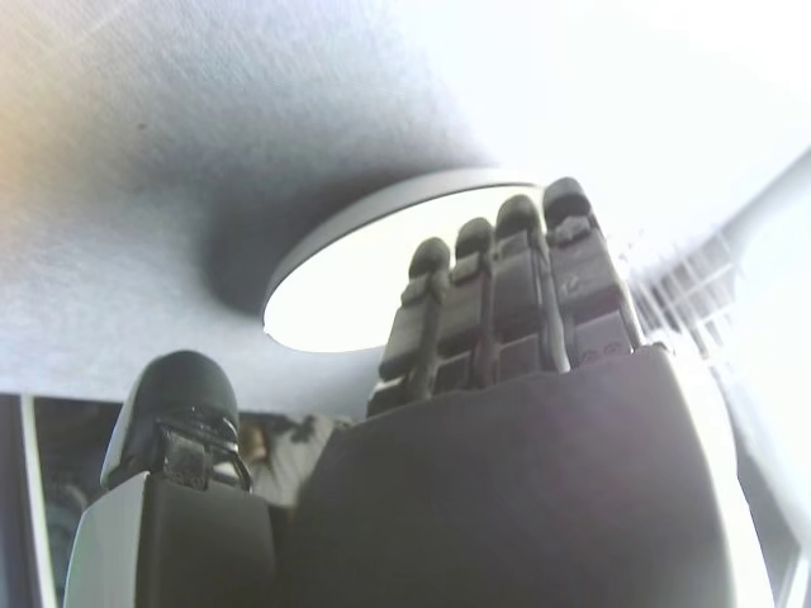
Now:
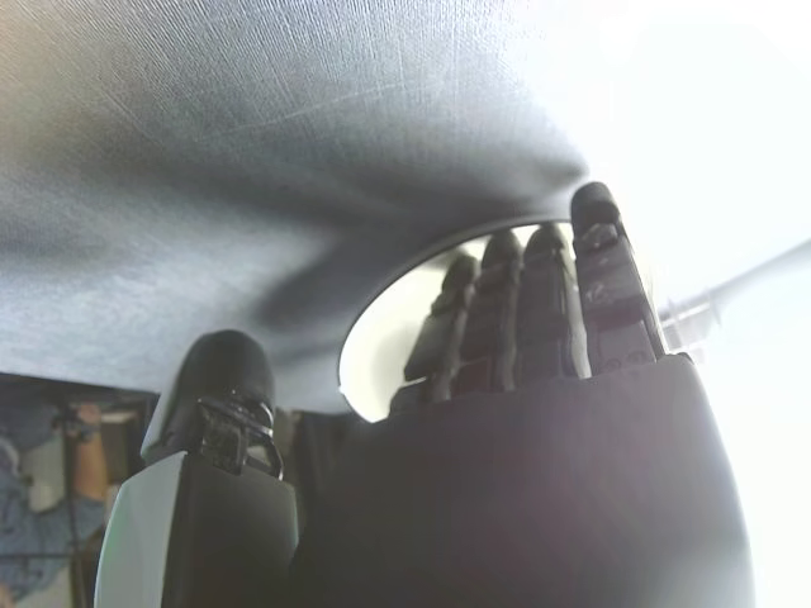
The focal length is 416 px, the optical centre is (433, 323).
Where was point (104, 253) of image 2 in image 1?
[9, 237]
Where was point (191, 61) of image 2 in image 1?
out of view
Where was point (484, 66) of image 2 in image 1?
out of view
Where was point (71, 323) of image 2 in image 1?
[19, 327]
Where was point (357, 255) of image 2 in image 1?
[270, 206]
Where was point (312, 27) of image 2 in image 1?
out of view
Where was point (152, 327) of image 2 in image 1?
[102, 322]
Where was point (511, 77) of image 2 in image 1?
out of view
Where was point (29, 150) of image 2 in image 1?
out of view
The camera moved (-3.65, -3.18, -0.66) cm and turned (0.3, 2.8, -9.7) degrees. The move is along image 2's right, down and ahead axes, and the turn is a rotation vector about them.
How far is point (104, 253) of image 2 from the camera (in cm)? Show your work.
Match in image 1: (9, 237)
Lens distortion: too large to triangulate
Estimated depth: about 14.6 cm
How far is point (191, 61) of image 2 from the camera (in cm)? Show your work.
Match in image 1: out of view, so can't triangulate
Estimated depth: about 8.8 cm
